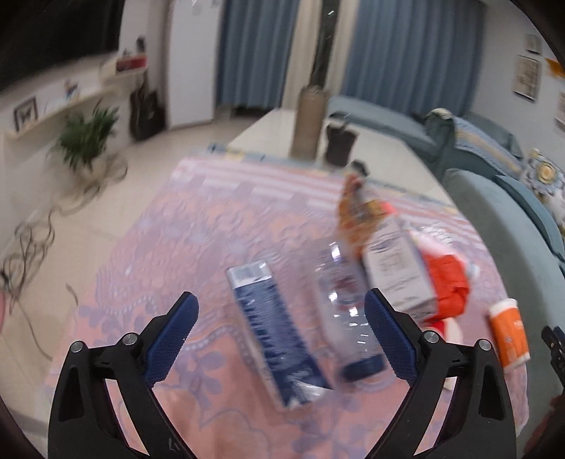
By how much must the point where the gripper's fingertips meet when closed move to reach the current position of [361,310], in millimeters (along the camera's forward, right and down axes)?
(55, 74, 37)

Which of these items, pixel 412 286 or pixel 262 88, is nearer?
pixel 412 286

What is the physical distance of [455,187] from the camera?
0.837 meters

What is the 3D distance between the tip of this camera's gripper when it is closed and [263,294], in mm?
53

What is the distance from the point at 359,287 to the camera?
0.201m

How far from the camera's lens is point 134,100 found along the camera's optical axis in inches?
50.99

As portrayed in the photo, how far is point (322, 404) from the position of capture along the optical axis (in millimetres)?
153

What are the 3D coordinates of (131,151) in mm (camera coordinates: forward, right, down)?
(1413, -1269, -693)

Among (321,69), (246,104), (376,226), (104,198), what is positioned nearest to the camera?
(376,226)

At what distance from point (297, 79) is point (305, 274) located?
7.135 feet

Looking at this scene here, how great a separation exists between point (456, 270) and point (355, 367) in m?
0.200

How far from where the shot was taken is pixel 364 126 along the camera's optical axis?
3.436 ft

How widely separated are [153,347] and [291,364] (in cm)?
10.7

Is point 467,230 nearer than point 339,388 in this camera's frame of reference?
No

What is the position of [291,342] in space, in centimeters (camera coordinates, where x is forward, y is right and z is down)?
(15.1, 0.7, 8.2)

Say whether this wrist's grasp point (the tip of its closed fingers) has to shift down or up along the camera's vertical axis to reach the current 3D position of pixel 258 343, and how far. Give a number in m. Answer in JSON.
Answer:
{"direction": "down", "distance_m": 0.047}

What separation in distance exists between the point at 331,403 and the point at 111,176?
1.646 metres

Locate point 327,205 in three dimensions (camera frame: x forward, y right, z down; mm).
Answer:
(382, 80, -51)

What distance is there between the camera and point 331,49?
4.940 feet

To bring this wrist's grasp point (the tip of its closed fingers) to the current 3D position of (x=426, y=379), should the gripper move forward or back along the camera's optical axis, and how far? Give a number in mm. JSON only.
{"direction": "back", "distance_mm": 87}

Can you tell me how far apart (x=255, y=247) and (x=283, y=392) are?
0.633ft

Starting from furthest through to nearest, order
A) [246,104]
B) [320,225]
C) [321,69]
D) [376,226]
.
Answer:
[246,104] → [321,69] → [320,225] → [376,226]

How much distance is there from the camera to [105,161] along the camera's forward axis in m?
1.067

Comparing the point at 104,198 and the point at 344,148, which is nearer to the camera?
the point at 344,148

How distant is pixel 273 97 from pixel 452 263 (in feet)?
7.301

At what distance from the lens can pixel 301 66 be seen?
5.456ft

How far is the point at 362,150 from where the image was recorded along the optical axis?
2.200ft
